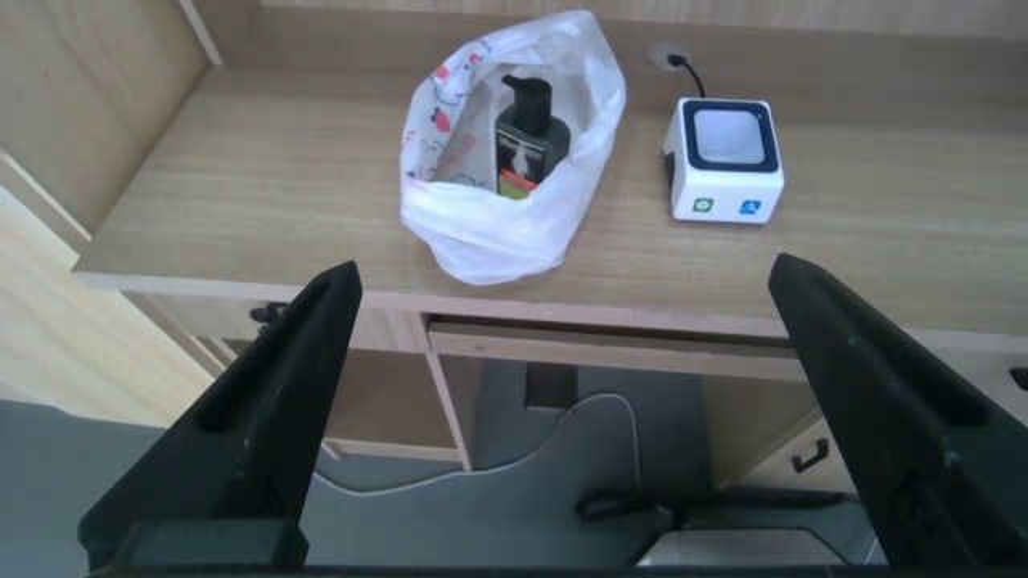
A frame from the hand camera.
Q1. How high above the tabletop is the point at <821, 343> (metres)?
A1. 0.305 m

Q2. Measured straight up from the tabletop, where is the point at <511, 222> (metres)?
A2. 0.074 m

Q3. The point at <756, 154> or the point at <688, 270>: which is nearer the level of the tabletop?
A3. the point at <688, 270>

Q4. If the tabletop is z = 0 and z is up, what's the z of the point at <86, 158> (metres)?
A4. 0.033 m

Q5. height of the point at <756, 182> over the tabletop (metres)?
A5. 0.052 m

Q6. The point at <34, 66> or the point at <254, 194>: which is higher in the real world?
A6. the point at <34, 66>

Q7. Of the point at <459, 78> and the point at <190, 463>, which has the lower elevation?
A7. the point at <459, 78>

